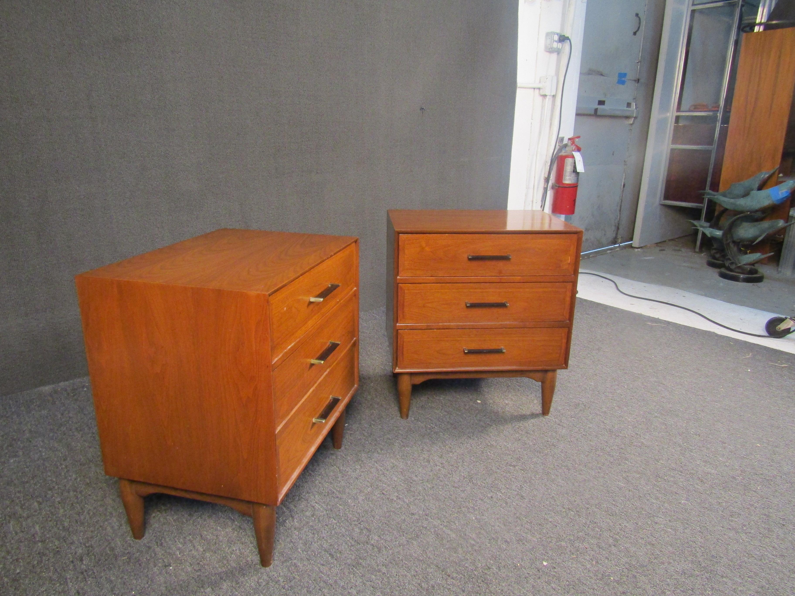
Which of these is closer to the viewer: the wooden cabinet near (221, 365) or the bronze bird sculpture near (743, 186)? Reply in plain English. That's the wooden cabinet.
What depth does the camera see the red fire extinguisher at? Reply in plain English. Depth: 3.47 meters.
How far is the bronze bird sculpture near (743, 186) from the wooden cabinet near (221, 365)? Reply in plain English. 3.12 meters
